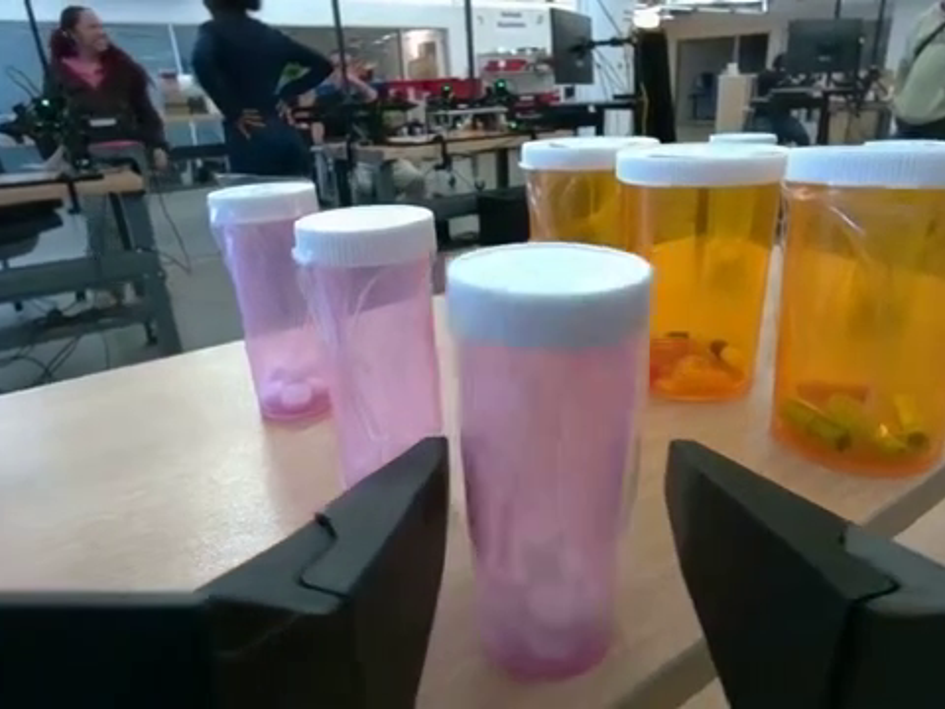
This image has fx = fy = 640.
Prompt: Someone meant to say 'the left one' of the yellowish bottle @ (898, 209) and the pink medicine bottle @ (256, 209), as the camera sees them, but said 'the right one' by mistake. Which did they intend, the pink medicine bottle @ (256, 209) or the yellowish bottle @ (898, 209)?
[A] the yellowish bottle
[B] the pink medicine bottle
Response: B

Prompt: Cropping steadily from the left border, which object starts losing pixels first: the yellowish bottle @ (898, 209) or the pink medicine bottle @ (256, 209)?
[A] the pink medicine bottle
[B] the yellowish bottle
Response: A

